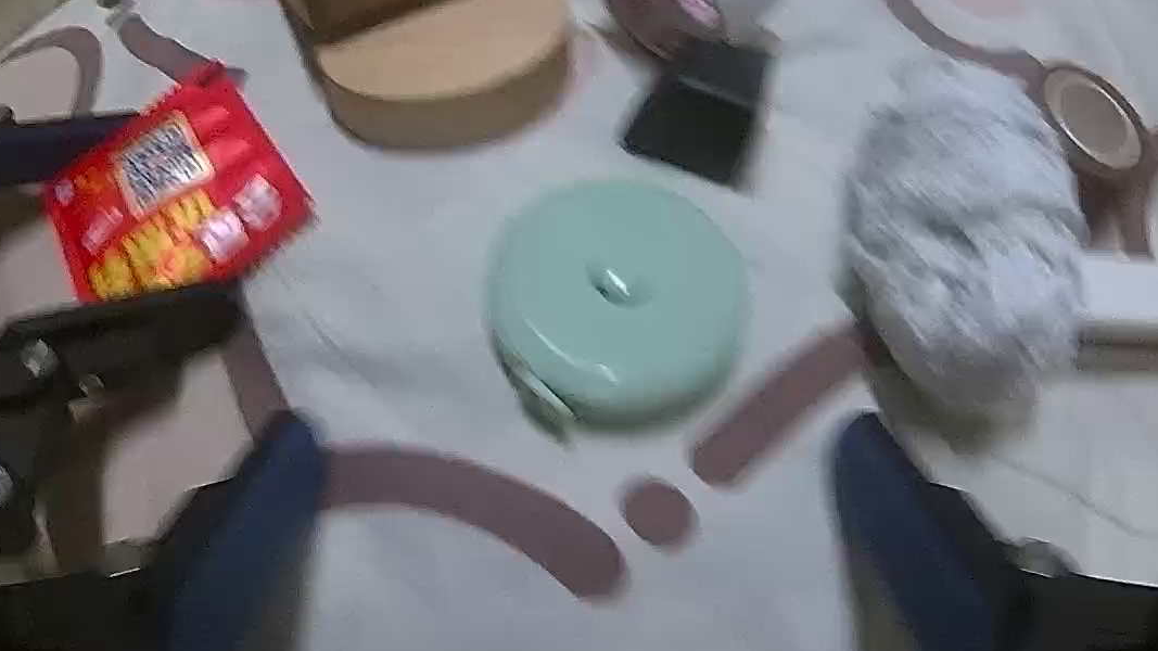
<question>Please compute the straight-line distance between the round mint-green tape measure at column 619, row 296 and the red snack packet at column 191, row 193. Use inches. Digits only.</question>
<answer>4.1</answer>
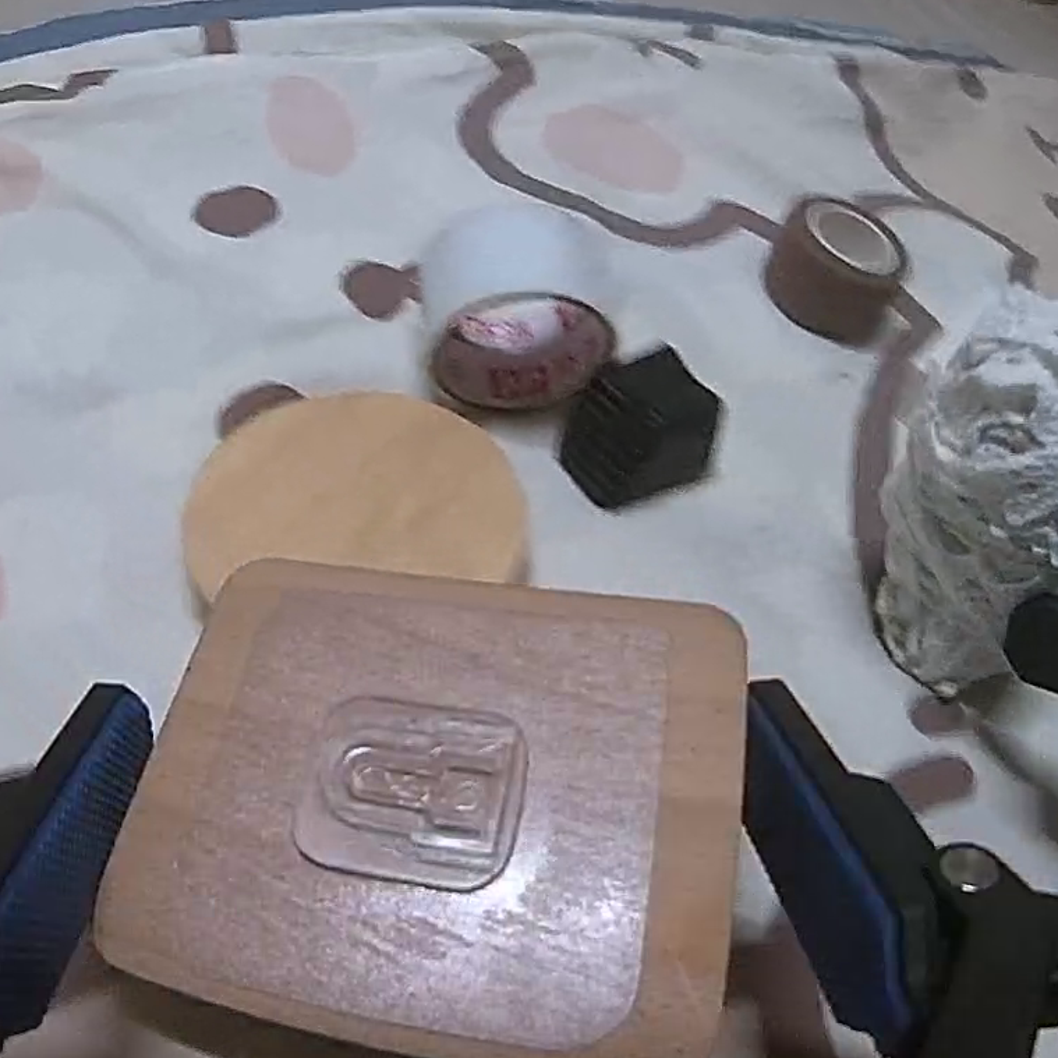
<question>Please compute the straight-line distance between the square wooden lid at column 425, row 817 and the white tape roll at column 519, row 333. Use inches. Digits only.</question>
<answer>4.4</answer>
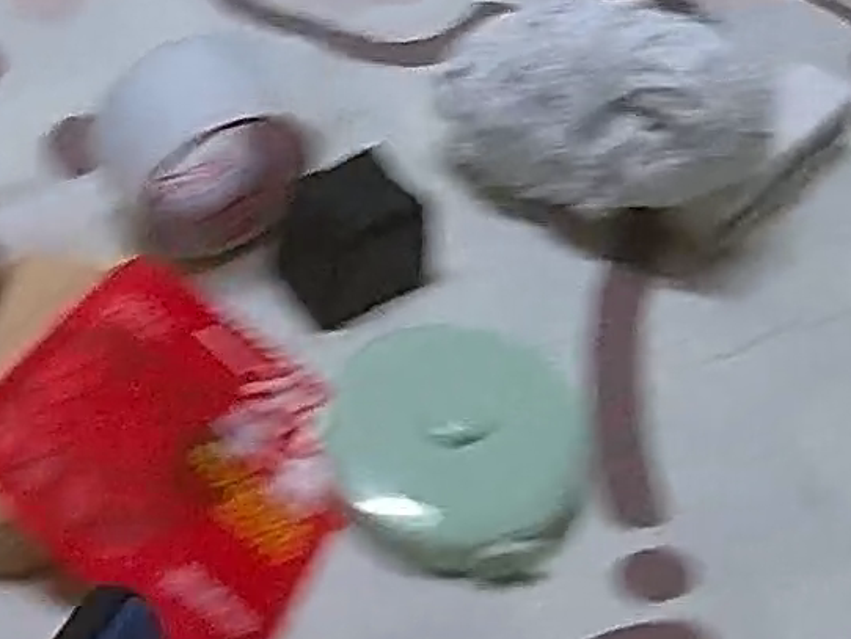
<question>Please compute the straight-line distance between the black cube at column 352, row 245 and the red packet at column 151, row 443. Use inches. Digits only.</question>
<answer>2.3</answer>
